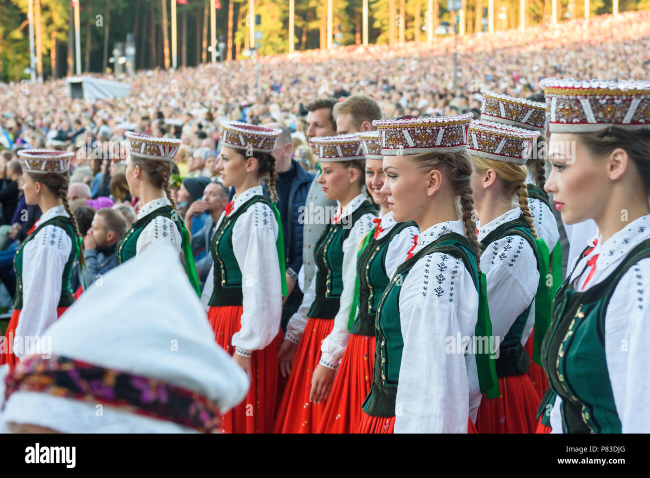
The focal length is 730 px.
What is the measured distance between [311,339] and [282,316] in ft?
2.61

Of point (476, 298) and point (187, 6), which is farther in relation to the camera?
point (187, 6)

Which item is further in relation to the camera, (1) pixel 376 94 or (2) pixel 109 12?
(2) pixel 109 12

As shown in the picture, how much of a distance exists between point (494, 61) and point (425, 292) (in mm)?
28131

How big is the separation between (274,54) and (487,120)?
4952cm

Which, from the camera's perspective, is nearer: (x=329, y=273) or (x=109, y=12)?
(x=329, y=273)

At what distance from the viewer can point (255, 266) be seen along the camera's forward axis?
3.22 metres

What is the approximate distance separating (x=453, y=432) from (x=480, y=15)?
6116cm

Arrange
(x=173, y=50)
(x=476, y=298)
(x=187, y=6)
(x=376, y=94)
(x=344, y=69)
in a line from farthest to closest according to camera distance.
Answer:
(x=187, y=6) > (x=173, y=50) > (x=344, y=69) > (x=376, y=94) > (x=476, y=298)

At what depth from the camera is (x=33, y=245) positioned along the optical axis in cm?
360

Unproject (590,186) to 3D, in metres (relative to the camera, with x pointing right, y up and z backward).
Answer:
(0.57, 0.11, -1.56)

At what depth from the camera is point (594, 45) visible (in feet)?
103

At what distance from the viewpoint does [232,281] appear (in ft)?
11.4

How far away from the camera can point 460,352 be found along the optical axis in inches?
72.5

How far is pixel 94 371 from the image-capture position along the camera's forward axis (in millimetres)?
772

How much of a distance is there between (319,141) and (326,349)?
3.43ft

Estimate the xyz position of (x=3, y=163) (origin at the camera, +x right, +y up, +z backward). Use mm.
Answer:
(-3543, 838, -8047)

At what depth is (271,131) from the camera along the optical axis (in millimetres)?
3582

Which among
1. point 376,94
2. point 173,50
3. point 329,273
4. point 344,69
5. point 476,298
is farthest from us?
point 173,50

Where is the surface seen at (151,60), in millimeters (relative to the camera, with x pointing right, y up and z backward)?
(-13173, 13571, -55312)

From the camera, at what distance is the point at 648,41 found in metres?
29.8

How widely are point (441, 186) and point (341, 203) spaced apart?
4.64ft

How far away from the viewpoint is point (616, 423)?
1.50 m
